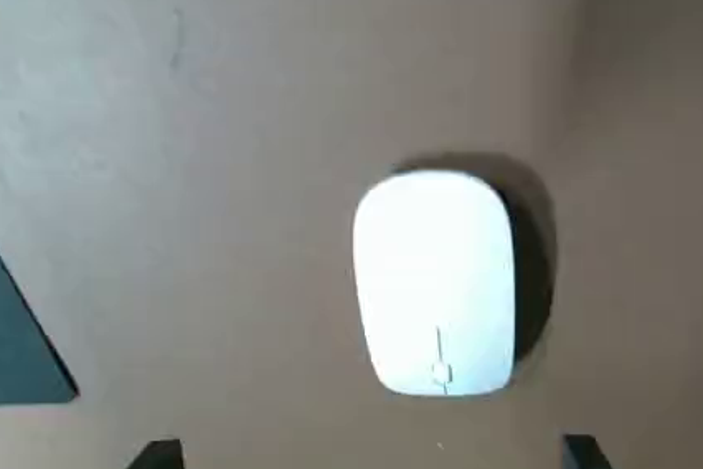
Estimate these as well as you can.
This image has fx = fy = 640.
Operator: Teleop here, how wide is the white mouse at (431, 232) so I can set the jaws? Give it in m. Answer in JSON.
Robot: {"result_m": 0.060}
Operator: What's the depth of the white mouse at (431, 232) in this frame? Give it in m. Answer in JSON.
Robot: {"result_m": 0.233}
